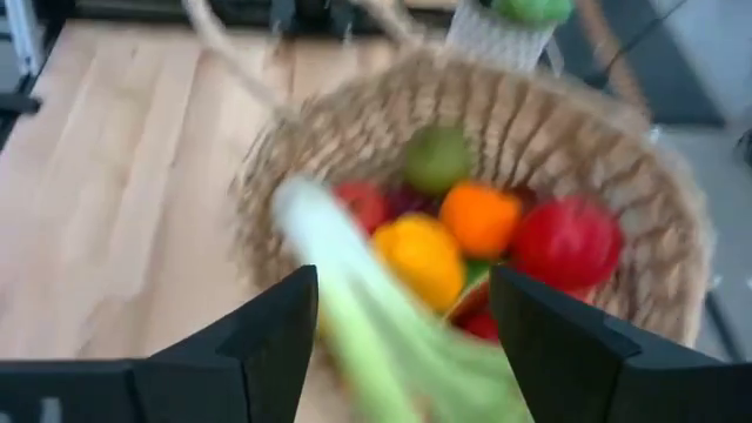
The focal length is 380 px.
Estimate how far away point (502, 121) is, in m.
0.351
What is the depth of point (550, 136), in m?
0.335
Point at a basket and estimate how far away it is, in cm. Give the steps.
Pixel: (497, 40)
Endpoints: (451, 21), (542, 50)
Span in the image = sqrt((542 - 451)^2 + (50 - 21)^2) = 96 px
Real span ≈ 12.5 cm
Depth = focal length * real span / span in the image = 380 * 12.5 / 96 = 49.5 cm
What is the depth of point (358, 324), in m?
0.215
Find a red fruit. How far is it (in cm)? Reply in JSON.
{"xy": [568, 242], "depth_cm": 30.1}
